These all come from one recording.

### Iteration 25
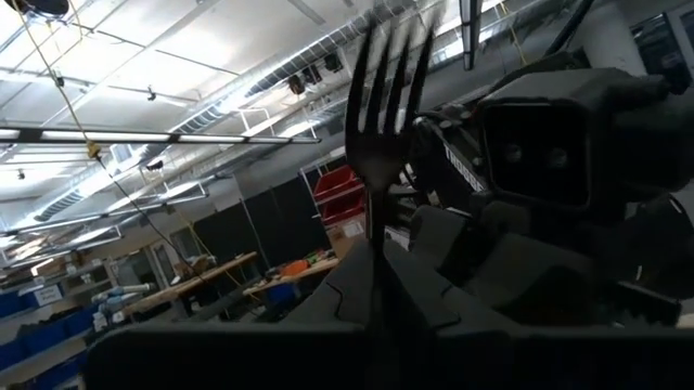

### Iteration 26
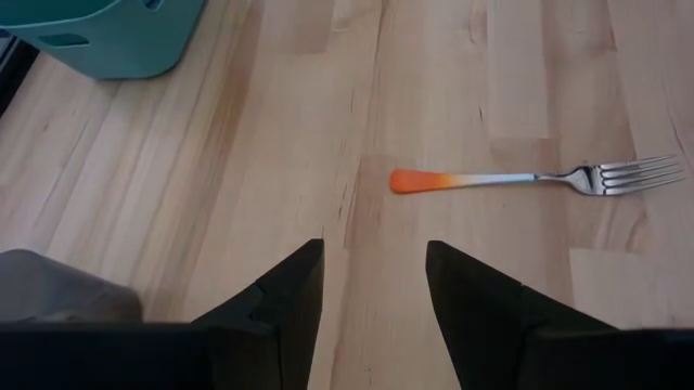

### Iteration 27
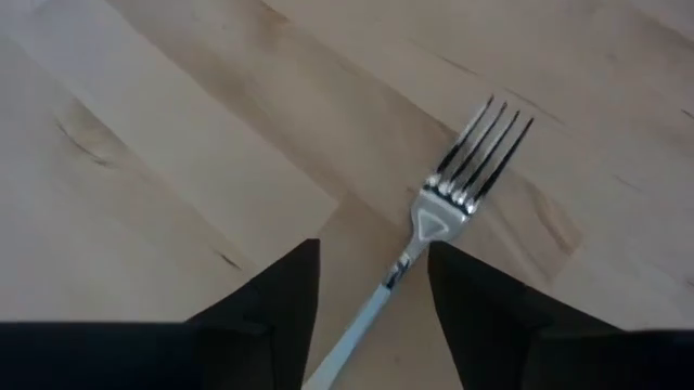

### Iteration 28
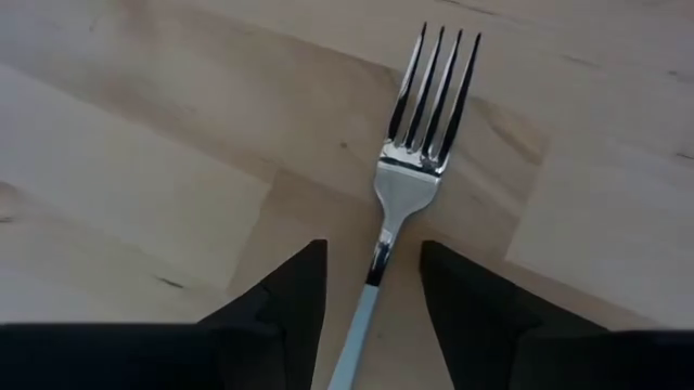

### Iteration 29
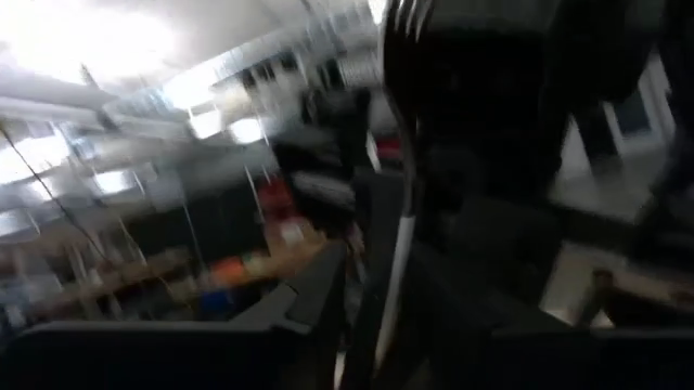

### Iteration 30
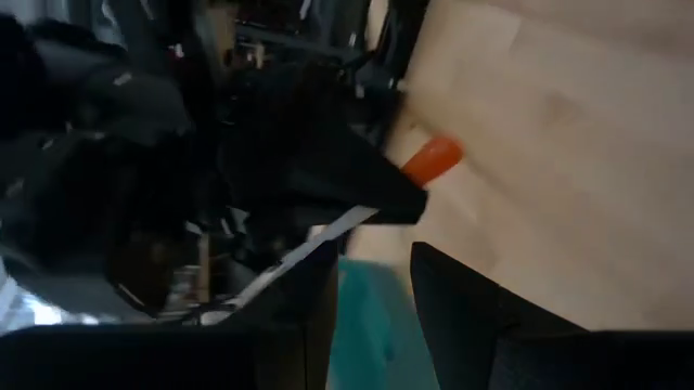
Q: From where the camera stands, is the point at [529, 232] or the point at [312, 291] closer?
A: The point at [312, 291].
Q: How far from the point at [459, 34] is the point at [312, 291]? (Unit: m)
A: 0.39m.
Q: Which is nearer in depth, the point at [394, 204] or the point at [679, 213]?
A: The point at [394, 204].
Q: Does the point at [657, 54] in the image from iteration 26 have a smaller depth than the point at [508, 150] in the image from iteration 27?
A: No.
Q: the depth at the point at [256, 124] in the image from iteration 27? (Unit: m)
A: 0.15m.
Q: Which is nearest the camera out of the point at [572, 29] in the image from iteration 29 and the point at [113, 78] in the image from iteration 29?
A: The point at [572, 29] in the image from iteration 29.
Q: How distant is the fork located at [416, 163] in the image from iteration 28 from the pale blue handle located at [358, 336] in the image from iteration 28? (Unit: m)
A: 0.06m.
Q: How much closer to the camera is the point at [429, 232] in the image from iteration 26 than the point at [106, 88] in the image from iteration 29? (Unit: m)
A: 3.12m.
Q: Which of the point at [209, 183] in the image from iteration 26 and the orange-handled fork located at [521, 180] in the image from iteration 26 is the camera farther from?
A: The point at [209, 183] in the image from iteration 26.
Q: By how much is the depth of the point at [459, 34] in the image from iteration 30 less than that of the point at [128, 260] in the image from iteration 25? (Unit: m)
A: 4.16m.
